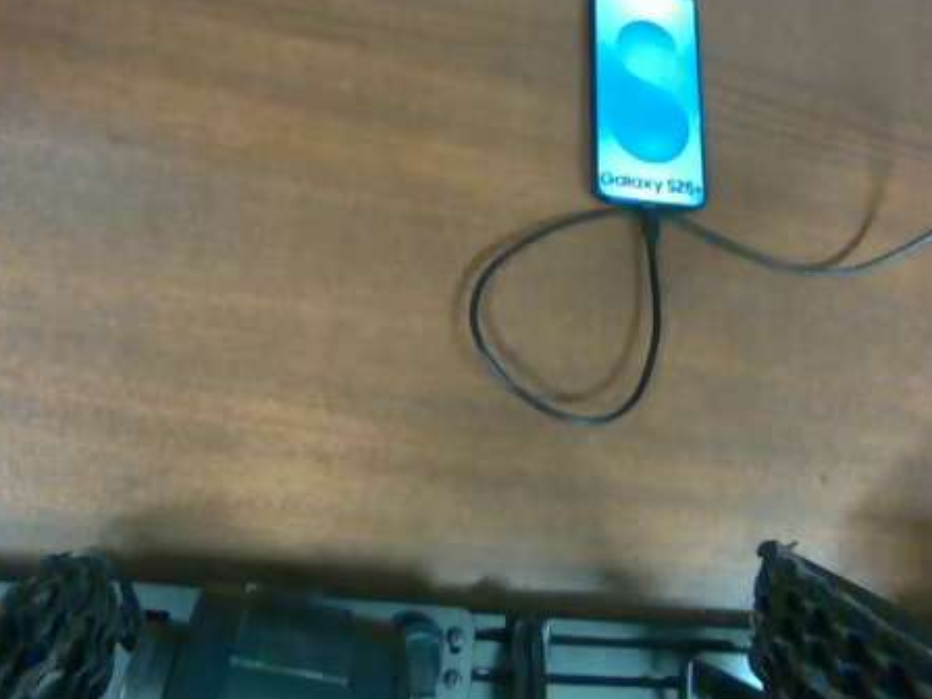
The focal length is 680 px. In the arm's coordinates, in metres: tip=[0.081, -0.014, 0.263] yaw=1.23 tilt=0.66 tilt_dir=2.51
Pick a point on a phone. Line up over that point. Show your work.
Phone: pixel (650, 157)
Going straight down, the gripper lands at: (325, 501)
Offset right in the picture: about 0.193 m
Offset up in the picture: about 0.213 m
Picture right, in the arm's axes = (cos(yaw), sin(yaw)) = (cos(1.23), sin(1.23)) = (0.334, 0.942)
Picture up, in the arm's axes = (-sin(yaw), cos(yaw)) = (-0.942, 0.334)
Move = offset right * picture right + offset up * picture up = 0.193 * (0.334, 0.942) + 0.213 * (-0.942, 0.334) = (-0.136, 0.253) m
Target = tip + move = (0.081, -0.014) + (-0.136, 0.253) = (-0.055, 0.239) m
Distance to move = sqrt((-0.136)^2 + 0.253^2) = 0.287 m
Lined up already (within 0.02 m)? 0.287 >= 0.02, so no
